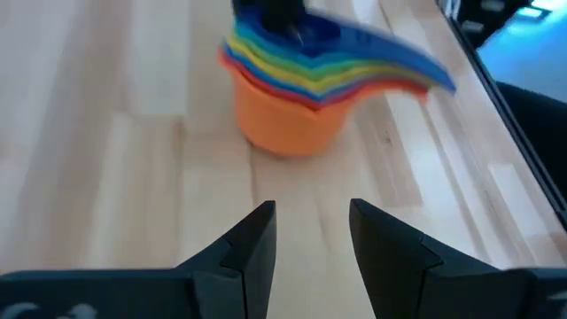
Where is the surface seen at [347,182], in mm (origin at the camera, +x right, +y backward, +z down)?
(46, -215, 15)

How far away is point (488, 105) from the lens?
12.41 inches

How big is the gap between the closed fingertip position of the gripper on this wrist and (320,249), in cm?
8.5

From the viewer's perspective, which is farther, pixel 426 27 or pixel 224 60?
pixel 426 27

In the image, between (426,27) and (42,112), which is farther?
(426,27)

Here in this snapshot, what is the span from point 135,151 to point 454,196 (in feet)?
0.80

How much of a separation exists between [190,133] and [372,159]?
14.1 cm

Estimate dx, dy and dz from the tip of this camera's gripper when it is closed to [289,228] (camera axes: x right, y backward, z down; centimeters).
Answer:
(-0.8, -7.7, 2.4)

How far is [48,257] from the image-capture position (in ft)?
0.46

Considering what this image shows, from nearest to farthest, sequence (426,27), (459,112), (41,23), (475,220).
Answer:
(41,23) → (475,220) → (459,112) → (426,27)

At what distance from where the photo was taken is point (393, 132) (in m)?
0.25

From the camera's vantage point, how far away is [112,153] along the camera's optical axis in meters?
0.17

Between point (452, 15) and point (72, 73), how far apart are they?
444mm

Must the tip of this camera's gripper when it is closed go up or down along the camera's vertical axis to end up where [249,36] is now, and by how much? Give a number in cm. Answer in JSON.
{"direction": "up", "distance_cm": 9.1}

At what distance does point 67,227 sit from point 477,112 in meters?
0.36

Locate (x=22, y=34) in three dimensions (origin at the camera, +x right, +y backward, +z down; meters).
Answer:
(-0.176, -0.191, -0.086)

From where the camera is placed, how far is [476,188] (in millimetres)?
250

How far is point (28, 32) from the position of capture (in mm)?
193

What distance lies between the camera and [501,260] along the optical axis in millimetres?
222

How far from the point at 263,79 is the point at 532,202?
0.901 ft

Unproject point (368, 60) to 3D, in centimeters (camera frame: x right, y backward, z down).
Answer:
(4.7, -16.1, -5.7)

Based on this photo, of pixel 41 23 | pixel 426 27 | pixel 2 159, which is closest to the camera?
pixel 2 159

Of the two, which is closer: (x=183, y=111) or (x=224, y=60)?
(x=224, y=60)

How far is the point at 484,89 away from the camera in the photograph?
32.8cm

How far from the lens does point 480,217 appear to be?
235mm

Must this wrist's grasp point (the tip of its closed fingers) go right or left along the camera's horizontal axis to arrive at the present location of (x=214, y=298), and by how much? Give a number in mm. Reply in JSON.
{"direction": "left", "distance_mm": 21}

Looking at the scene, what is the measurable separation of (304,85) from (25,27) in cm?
19.6
